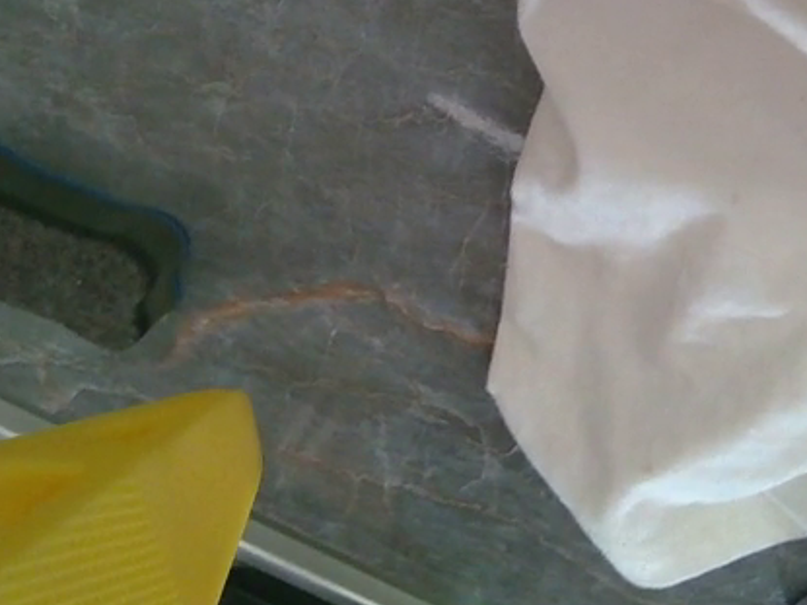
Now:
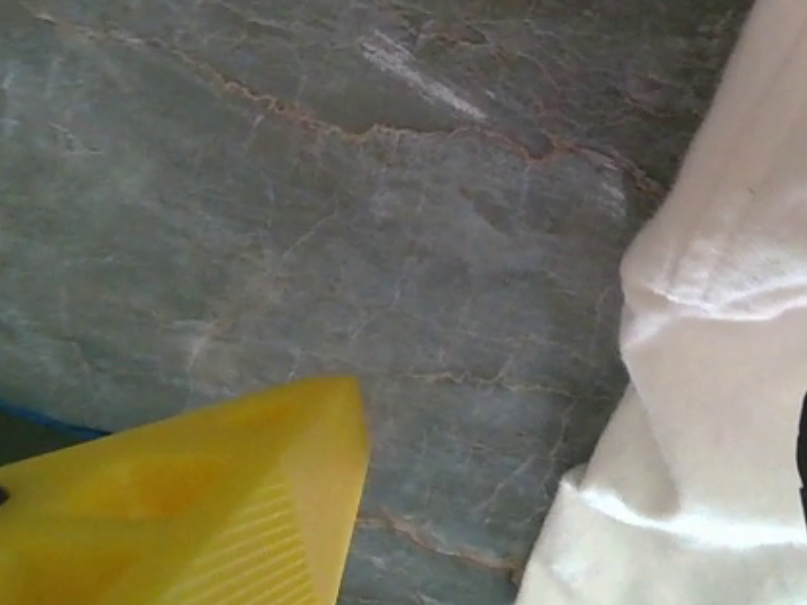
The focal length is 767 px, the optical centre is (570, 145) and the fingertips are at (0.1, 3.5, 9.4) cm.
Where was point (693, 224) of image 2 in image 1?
out of view
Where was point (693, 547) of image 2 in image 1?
[619, 260]
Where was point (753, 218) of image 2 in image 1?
out of view
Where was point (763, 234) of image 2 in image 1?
out of view
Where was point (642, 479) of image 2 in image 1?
[554, 157]
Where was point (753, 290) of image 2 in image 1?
out of view
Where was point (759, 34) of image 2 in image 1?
out of view
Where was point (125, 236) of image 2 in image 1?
[165, 4]
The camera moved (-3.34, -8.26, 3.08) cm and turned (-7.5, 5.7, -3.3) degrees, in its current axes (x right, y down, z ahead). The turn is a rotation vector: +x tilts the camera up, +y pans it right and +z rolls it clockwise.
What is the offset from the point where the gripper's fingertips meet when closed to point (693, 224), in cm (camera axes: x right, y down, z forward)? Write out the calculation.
Match in image 1: out of view, so can't triangulate
Depth ≈ 10.7 cm
Right of the camera = (x - centre x) × depth / focal length = (693 - 570) × 10.7 / 767 = 1.7 cm
Down from the camera = (y - centre y) × depth / focal length = (224 - 145) × 10.7 / 767 = 1.1 cm
From the fingertips = (right, down, depth) - fingertips = (1.7, 1.1, 10.7) - (0.1, 3.5, 9.4) = (1.6, -2.4, 1.3) cm
Would closing now pinch that exact spot? no
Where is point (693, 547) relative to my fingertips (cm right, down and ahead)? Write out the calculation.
Match in image 1: (619, 260)
Lens distortion: small
Corrected for the turn = (619, 260) rotated by (7.5, -5.7, 3.3) degrees = (539, 159)
Shift in y = 159 - 547 = -388 px
Pixels from centre = 159 - 145 = 14 px
Depth = (focal length × move down - pixels from centre × move ahead) / shift = (767 × (-8.26) - 14 × 3.08) / (-388) = (-6335.42 - 43.12) / (-388) = -6378.54 / (-388) = 16.4 cm
Right of the camera = (x - centre x) × depth / focal length = (693 - 570) × 16.4 / 767 = 2.6 cm
Down from the camera = (y - centre y) × depth / focal length = (547 - 145) × 16.4 / 767 = 8.6 cm
From the fingertips = (right, down, depth) - fingertips = (2.6, 8.6, 16.4) - (0.1, 3.5, 9.4) = (2.5, 5.1, 7.0) cm
Would closing now pinch that exact spot? no
